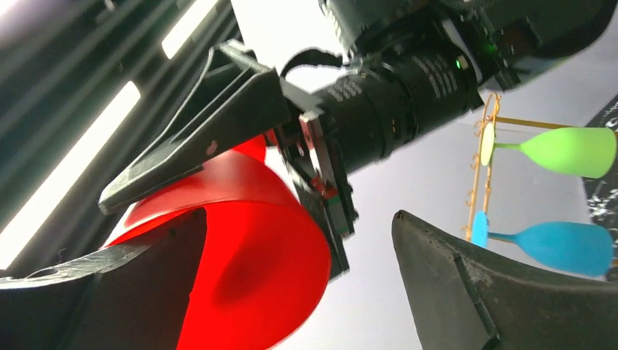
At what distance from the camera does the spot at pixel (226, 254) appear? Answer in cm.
~15.7 cm.

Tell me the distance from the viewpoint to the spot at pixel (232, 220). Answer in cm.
~15.1 cm.

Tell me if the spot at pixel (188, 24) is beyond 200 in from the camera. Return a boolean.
False

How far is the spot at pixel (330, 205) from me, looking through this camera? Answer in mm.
~171 mm.

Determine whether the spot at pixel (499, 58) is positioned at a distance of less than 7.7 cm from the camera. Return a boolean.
False

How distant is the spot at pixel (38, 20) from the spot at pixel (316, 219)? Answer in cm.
~218.5 cm.

